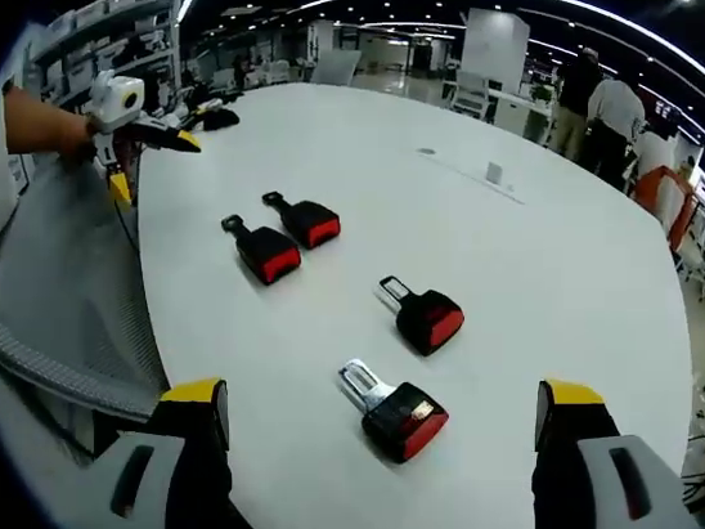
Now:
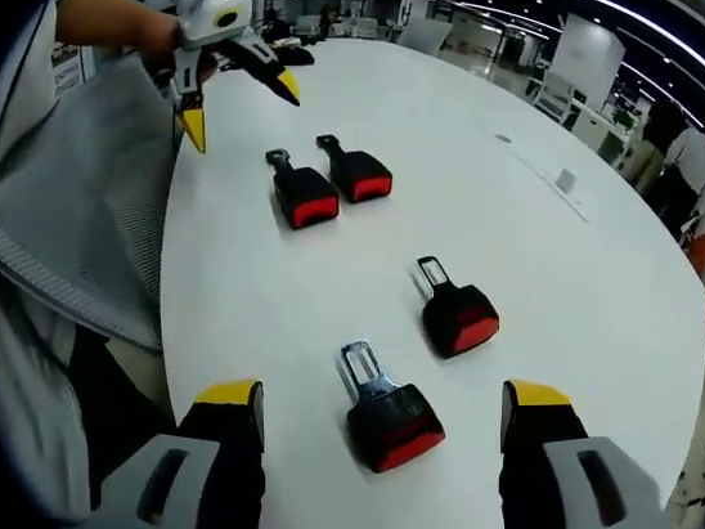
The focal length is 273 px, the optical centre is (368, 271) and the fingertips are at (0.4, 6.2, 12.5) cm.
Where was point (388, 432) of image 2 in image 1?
[400, 427]
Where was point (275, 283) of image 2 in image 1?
[264, 333]
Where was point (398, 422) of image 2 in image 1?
[406, 417]
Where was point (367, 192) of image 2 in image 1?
[320, 236]
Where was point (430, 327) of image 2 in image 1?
[405, 333]
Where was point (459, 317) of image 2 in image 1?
[428, 318]
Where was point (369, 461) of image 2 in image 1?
[392, 455]
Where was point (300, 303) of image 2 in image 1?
[290, 343]
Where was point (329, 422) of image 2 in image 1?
[346, 433]
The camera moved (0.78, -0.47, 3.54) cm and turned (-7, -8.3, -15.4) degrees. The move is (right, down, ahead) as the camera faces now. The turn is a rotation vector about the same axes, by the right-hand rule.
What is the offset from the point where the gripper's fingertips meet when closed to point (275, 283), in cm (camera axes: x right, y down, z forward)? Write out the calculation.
In image 1: (264, 333)
Lens distortion: too large to triangulate
Depth ~ 21.9 cm
Right of the camera ~ -7.7 cm
Down from the camera ~ 1.0 cm
Offset = (right, down, depth) - fingertips = (-7.7, 1.0, 21.9) - (0.4, 6.2, 12.5) = (-8.1, -5.2, 9.4) cm
Between the fingers? no
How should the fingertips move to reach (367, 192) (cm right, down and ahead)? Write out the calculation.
In image 1: (320, 236)
Lens distortion: small
Corrected for the turn = (320, 236) rotated by (7, 8.3, 15.4) degrees = (375, 196)
Shift in x = 375 - 367 = 8 px, too small to triangulate
Depth ~ 28.5 cm
Right of the camera ~ -0.1 cm
Down from the camera ~ -8.5 cm
Offset = (right, down, depth) - fingertips = (-0.1, -8.5, 28.5) - (0.4, 6.2, 12.5) = (-0.5, -14.7, 16.0) cm
Between the fingers? no
